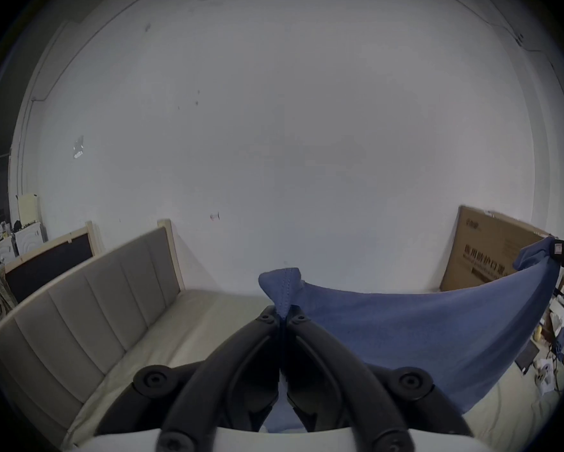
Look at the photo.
Quick sanity check: the spot at (223, 314) more than 50 inches out from the camera? (yes/no) No.
Estimate how far the spot at (125, 195) lies from the spot at (214, 215) in the physical scene. Give it in inches. Reply in plain English. Estimated: 25.1 inches.
How far is the spot at (129, 160) to the spot at (200, 82)? Give it in inches. Reply in plain English. Approximately 22.8 inches.
distance from camera to the spot at (125, 195)? Give it in inches. Reply in plain English. Depth: 31.9 inches.
Find the depth of the spot at (129, 160). Give it in inches. Reply in plain English. It's about 29.7 inches away.
Range to the spot at (200, 82)? Give it in inches. Reply in plain English. The camera is 24.8 inches from the spot at (200, 82).
how far is it the spot at (201, 157) to the spot at (438, 269)
Give it in inches. Reply in plain English. 53.5 inches
